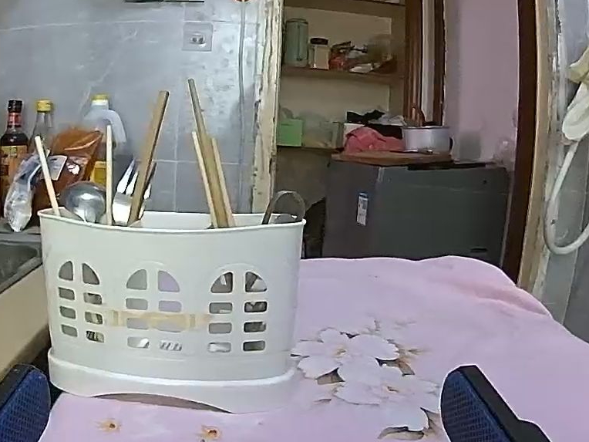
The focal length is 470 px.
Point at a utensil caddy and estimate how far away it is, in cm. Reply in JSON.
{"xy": [176, 307], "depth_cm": 29.4}
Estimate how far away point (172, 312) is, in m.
0.295
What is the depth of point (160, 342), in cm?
30.0
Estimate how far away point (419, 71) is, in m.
2.087
